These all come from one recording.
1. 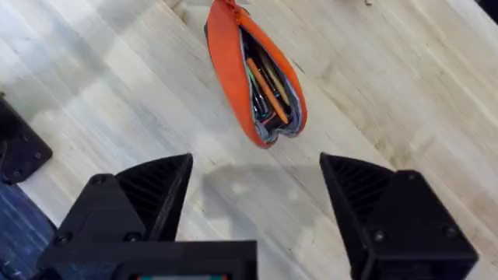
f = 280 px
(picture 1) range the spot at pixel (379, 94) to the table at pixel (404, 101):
4.6 cm
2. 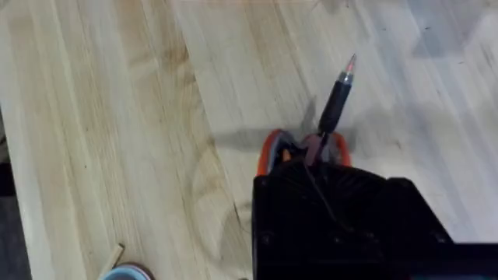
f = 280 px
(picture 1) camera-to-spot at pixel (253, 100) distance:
43.3 cm
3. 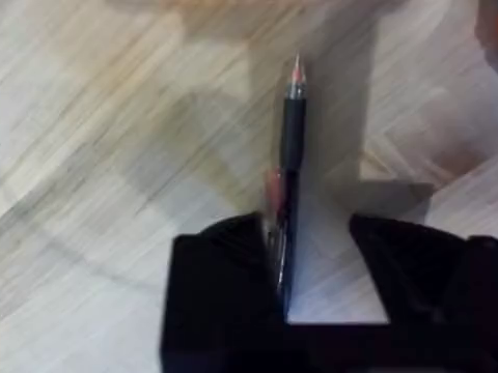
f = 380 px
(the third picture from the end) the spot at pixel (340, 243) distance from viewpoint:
45.9 cm
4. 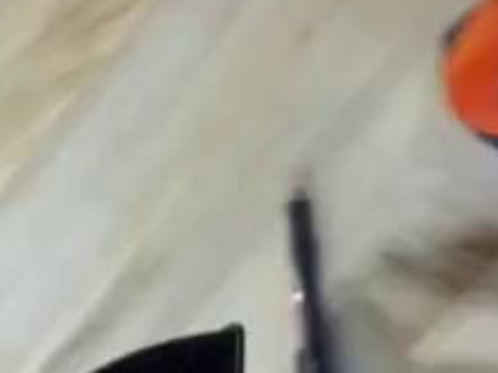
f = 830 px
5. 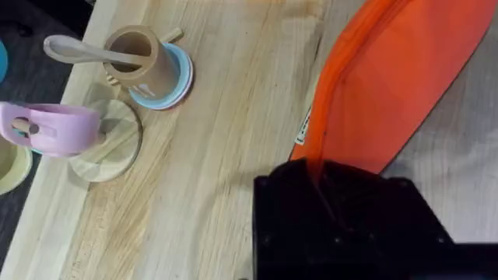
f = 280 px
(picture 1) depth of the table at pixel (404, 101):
48.1 cm
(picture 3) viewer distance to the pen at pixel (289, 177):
19.5 cm
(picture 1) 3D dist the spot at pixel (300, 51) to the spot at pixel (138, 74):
26.6 cm
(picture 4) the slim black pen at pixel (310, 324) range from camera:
40.0 cm
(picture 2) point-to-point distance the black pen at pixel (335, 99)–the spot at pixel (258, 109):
19.1 cm
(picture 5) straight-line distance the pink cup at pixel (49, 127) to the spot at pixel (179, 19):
20.6 cm
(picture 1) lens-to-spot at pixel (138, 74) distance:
45.6 cm
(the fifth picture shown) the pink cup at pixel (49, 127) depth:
22.1 cm
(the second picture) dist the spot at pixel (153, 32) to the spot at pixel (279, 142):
27.6 cm
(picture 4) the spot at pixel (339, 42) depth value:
42.6 cm
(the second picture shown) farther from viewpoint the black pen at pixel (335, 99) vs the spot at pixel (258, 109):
the spot at pixel (258, 109)
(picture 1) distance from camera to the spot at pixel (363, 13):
48.6 cm
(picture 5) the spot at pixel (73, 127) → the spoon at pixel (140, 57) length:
10.0 cm
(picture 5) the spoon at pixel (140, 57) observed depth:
28.8 cm
